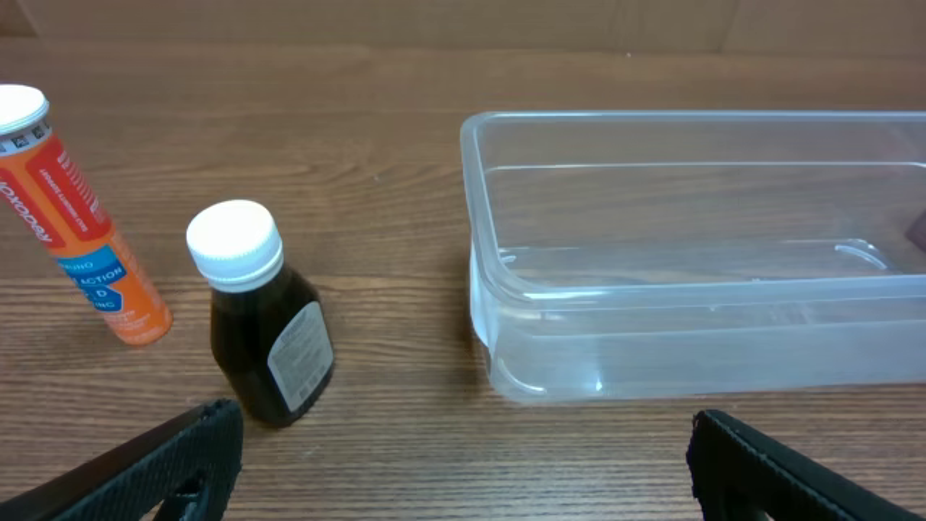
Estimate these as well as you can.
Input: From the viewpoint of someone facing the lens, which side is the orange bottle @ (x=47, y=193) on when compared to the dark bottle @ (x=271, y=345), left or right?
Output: right
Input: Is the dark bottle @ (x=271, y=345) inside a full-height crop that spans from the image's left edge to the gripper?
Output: yes
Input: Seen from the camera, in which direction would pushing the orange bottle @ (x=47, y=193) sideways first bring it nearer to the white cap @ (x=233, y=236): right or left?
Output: right
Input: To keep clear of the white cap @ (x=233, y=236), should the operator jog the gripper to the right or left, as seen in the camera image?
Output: right
